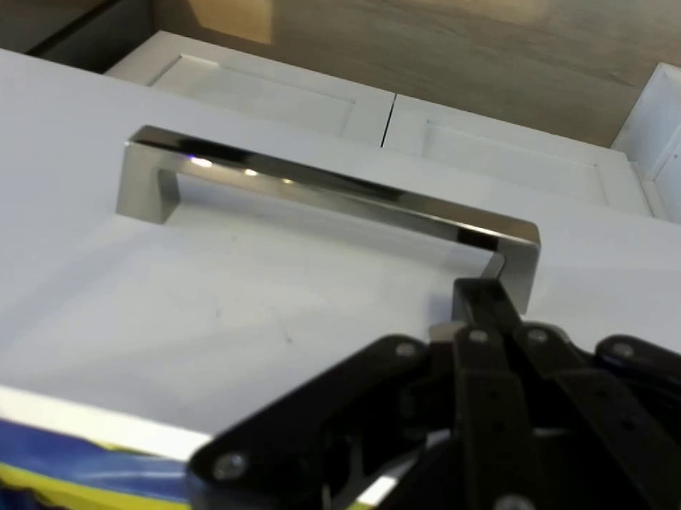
the spot at pixel <636, 124> depth ... 88.2cm.
the spot at pixel <389, 116> depth ... 81.9cm.
the spot at pixel <526, 52> depth ... 88.6cm.
the spot at pixel <453, 70> depth ... 93.4cm.
the spot at pixel <481, 119> depth ... 85.4cm.
the spot at pixel <342, 364> depth ... 11.5cm.
